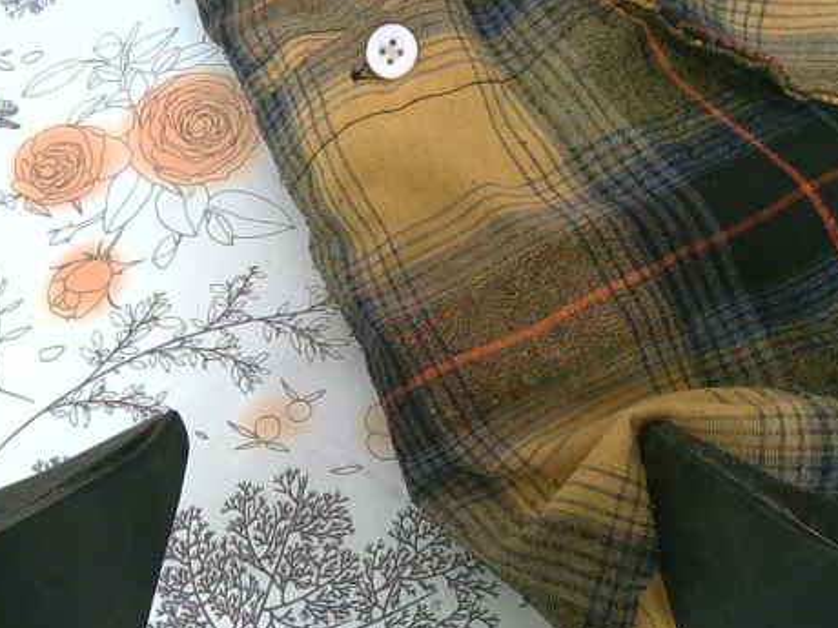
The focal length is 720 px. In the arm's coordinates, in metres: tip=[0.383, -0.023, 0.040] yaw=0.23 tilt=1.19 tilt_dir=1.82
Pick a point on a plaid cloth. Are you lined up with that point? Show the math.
Plaid cloth: at (687, 193)
Where the gripper would land, going straight down: (410, 440)
Error right in the picture ≈ 0.062 m
Error up in the picture ≈ 0.052 m
Picture right, in the arm's axes = (cos(yaw), sin(yaw)) = (cos(0.23), sin(0.23)) = (0.974, 0.228)
Picture up, in the arm's axes = (-sin(yaw), cos(yaw)) = (-0.228, 0.974)
Move = error right × picture right + error up × picture up = 0.062 × (0.974, 0.228) + 0.052 × (-0.228, 0.974) = (0.049, 0.065) m
Target = tip + move = (0.383, -0.023) + (0.049, 0.065) = (0.432, 0.042) m
Length of the move = √(0.049² + 0.065²) = 0.081 m
Lined up (within 0.02 m)? 0.081 ≥ 0.02, so no
